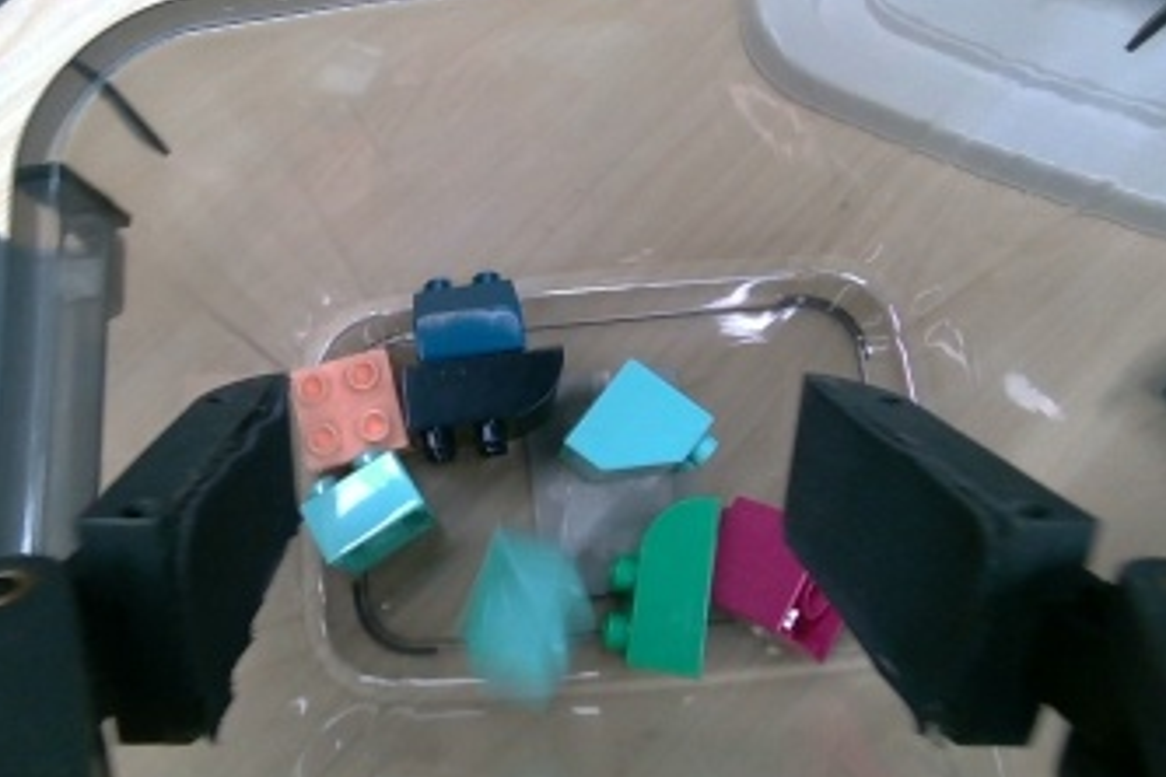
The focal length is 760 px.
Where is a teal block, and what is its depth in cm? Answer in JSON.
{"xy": [642, 432], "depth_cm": 21.1}
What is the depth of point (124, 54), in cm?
14.6
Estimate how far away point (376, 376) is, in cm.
22.9
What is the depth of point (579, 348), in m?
0.255
